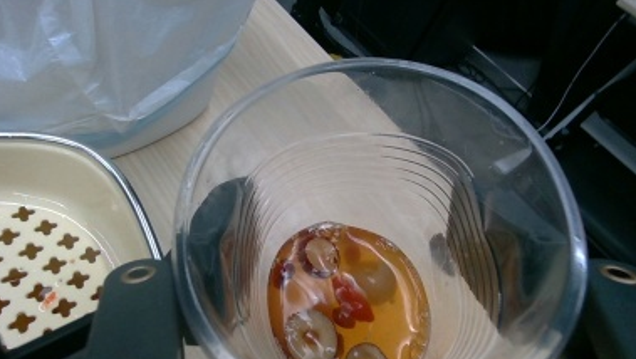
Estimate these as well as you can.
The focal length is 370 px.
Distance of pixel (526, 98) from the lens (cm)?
roughly 190.7 cm
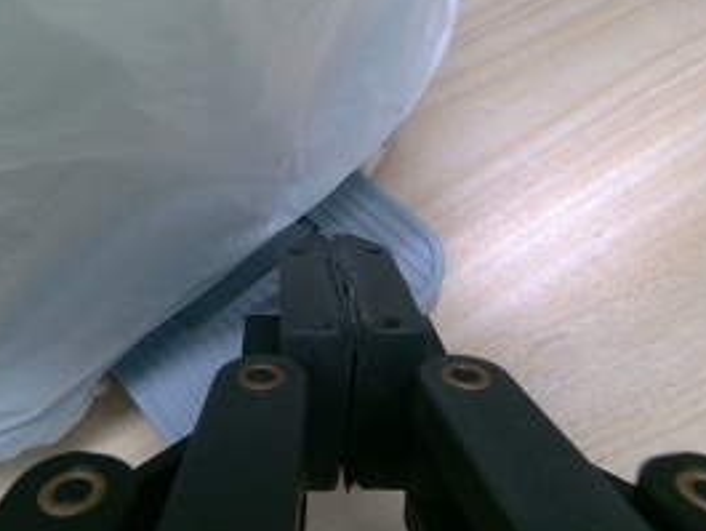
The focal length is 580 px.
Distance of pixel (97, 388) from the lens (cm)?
roughly 10.8 cm
